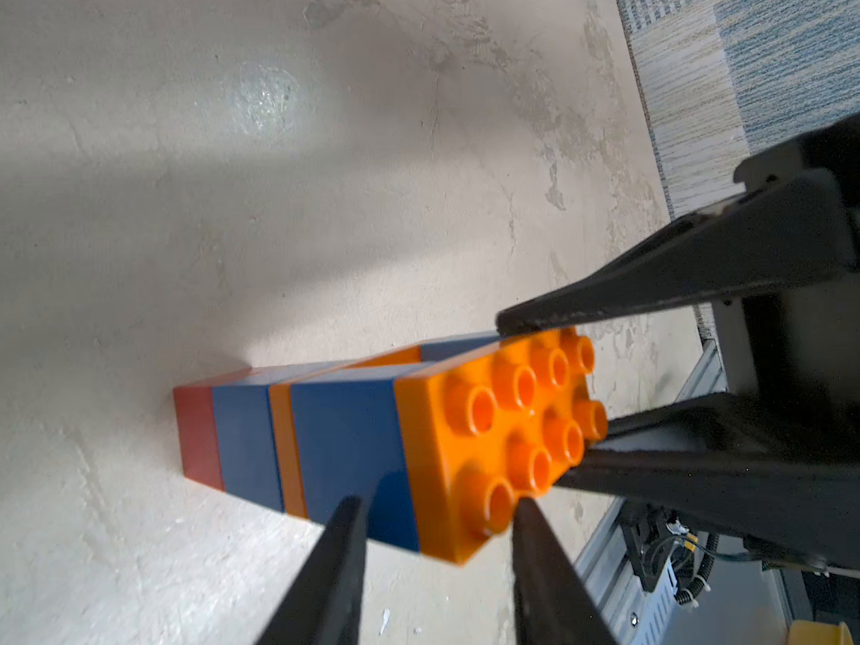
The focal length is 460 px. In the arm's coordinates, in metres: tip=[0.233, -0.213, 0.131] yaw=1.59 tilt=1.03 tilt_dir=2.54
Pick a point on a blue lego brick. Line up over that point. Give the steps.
Blue lego brick: at (347, 418)
Spot straight below the gripper: (442, 522)
Offset right in the image ~ -0.016 m
Offset up in the image ~ 0.019 m
Image right, in the arm's axes = (cos(yaw), sin(yaw)) = (cos(1.59), sin(1.59)) = (-0.019, 1.000)
Image up, in the arm's axes = (-sin(yaw), cos(yaw)) = (-1.000, -0.019)
Move = offset right * image right + offset up * image up = -0.016 * (-0.019, 1.000) + 0.019 * (-1.000, -0.019) = (-0.019, -0.016) m
Goal = tip + move = (0.233, -0.213) + (-0.019, -0.016) = (0.214, -0.229) m
Distance to move = sqrt((-0.019)**2 + (-0.016)**2) = 0.025 m
Lined up to begin with (within 0.02 m)? 0.025 >= 0.02, so no
